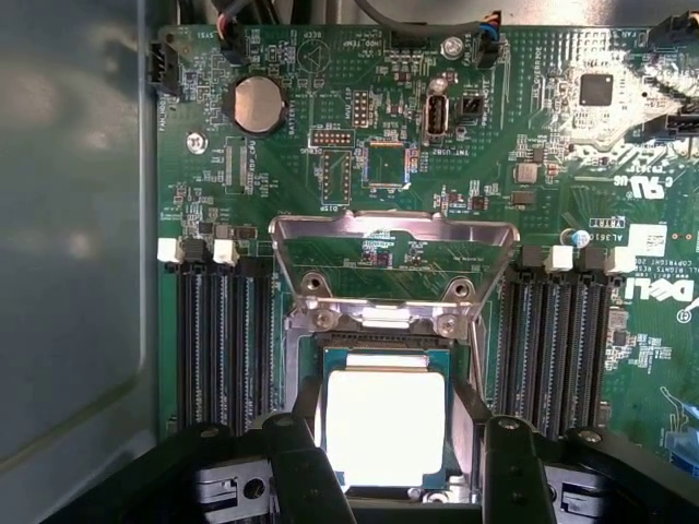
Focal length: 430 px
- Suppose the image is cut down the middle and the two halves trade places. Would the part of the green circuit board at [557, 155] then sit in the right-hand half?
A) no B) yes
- A
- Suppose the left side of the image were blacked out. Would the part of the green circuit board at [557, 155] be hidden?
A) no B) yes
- A
